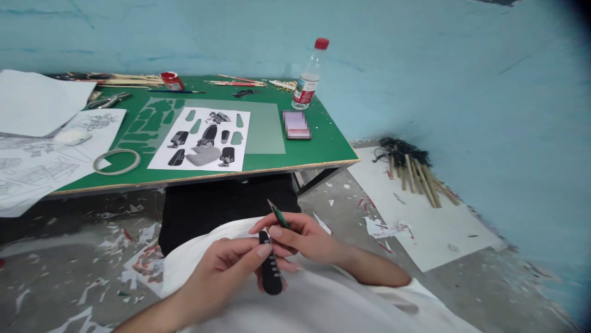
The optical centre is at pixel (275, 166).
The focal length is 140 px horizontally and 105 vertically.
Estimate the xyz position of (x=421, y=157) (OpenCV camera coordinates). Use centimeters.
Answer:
(132.8, -10.5, 132.2)

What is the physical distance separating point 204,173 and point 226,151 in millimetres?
90

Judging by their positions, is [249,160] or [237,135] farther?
[237,135]

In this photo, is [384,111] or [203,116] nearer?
[203,116]

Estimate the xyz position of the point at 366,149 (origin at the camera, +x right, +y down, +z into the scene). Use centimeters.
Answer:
(89.9, -21.2, 144.2)

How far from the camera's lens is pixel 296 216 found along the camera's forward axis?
0.679ft

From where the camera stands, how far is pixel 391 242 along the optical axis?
0.984 m

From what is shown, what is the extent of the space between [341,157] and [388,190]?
114.6cm

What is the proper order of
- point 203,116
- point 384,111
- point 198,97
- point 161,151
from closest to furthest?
point 161,151, point 203,116, point 198,97, point 384,111

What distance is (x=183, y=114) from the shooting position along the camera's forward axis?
0.443 meters

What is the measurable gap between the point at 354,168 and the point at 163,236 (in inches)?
53.43

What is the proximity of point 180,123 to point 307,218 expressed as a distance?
0.470 m

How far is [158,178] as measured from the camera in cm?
32.9

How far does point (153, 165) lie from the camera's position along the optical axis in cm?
33.6

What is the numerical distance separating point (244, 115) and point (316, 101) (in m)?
0.297

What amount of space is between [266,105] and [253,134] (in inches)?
7.49

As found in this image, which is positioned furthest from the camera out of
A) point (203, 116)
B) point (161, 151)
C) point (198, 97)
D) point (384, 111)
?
point (384, 111)

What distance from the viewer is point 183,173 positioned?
33.8cm

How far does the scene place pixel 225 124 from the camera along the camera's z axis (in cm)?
44.0

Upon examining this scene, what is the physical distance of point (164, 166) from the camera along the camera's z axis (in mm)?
336

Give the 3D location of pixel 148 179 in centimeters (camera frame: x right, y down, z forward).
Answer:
(-28.9, 4.1, 32.7)

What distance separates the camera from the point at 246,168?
359mm

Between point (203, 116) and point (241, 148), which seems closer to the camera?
point (241, 148)
